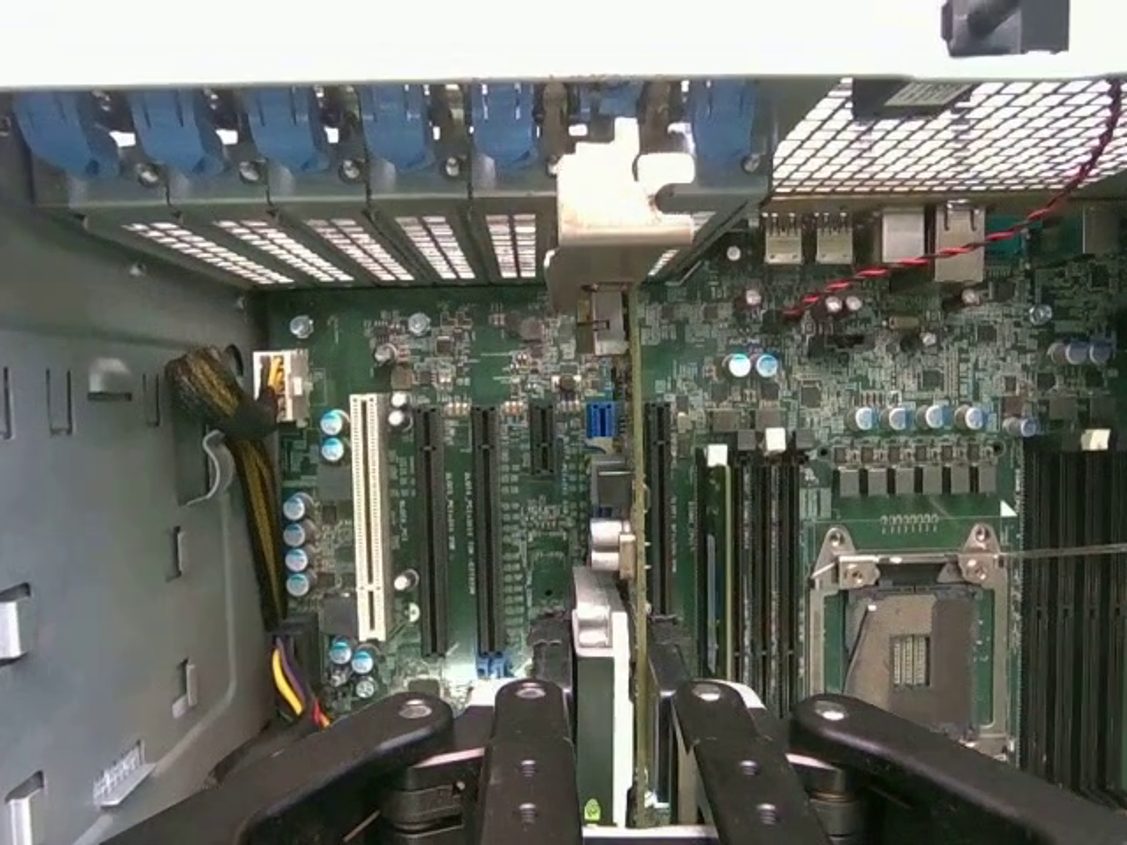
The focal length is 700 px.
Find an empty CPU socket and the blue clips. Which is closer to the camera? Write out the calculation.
Empty CPU socket: at (907, 645), depth ≈ 25.7 cm
Blue clips: at (291, 122), depth ≈ 12.5 cm
Comparison: 12.5 < 25.7
Closer to the camera: blue clips
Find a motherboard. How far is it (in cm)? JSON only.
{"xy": [530, 361], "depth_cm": 25.0}
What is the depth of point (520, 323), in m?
0.248
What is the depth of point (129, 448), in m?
0.172
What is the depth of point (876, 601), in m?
0.255
